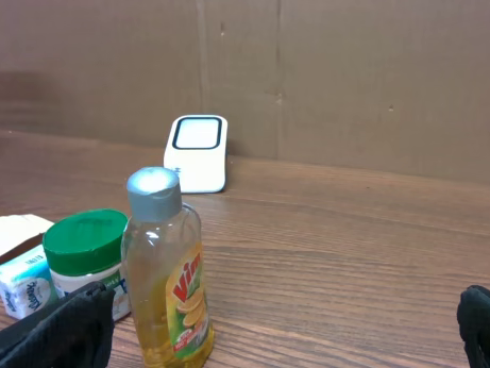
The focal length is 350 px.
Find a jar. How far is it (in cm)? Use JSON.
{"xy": [81, 240], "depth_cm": 27.8}
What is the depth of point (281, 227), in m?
0.449
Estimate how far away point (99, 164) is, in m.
0.613
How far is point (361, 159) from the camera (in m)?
0.617
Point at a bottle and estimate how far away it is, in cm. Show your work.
Location: (162, 267)
Edge pixels: (122, 273), (202, 263)
Span in pixels = sqrt((202 - 122)^2 + (273 - 263)^2) = 81 px
Physical span: about 5.1 cm
Depth = focal length * physical span / span in pixels = 350 * 5.1 / 81 = 22.0 cm
